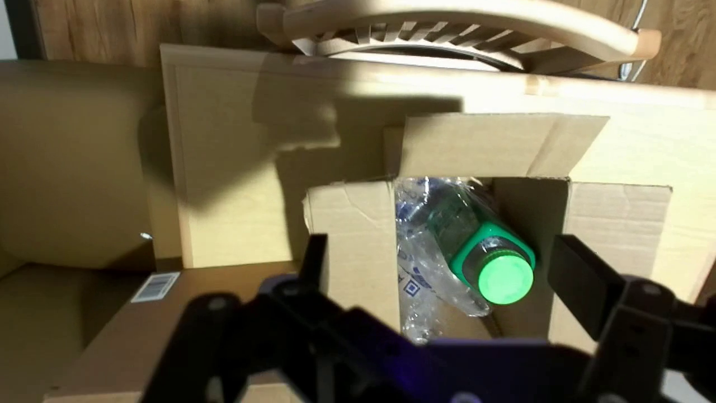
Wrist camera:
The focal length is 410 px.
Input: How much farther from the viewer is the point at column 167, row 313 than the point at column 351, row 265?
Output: approximately 17.2 centimetres
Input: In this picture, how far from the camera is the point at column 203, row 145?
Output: approximately 63.5 centimetres
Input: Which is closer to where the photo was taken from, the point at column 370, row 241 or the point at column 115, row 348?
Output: the point at column 370, row 241
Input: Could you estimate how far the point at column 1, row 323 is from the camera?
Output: approximately 84.6 centimetres
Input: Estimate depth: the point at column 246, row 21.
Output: approximately 131.3 centimetres
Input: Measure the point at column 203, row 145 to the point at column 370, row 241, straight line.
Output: approximately 36.1 centimetres
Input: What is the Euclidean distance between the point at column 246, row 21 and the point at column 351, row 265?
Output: approximately 115.5 centimetres
